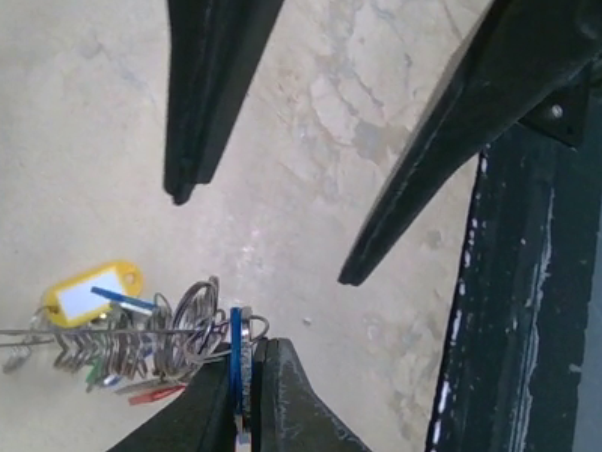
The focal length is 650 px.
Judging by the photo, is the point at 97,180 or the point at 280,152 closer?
the point at 97,180

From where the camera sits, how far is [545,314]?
443 millimetres

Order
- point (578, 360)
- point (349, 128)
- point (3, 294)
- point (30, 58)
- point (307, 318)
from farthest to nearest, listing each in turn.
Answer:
point (578, 360)
point (349, 128)
point (307, 318)
point (30, 58)
point (3, 294)

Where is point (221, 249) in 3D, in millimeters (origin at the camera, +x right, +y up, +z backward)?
(-43, -13, -349)

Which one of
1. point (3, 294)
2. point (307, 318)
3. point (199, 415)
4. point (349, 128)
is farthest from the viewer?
point (349, 128)

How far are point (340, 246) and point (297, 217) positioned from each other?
3.2 centimetres

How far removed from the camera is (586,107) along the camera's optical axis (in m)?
0.501

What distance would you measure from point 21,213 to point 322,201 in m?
0.166

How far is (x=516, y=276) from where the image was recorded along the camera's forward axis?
0.441m

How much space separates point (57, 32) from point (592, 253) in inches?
15.28

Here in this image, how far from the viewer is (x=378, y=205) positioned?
128mm

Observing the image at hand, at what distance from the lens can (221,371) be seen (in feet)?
0.394

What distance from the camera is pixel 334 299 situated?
1.232ft

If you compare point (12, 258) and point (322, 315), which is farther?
point (322, 315)

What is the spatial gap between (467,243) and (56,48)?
275mm

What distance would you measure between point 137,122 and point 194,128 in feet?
0.732

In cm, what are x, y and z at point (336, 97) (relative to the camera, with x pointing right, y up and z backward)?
(2.2, 8.0, -40.4)

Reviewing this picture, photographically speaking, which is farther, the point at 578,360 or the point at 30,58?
the point at 578,360

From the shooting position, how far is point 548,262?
0.455 metres

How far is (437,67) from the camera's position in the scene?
0.449 metres

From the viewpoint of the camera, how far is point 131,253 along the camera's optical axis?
325 mm

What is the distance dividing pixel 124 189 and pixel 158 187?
18 millimetres

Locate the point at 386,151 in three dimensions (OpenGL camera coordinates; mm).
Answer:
(54, 47, -414)
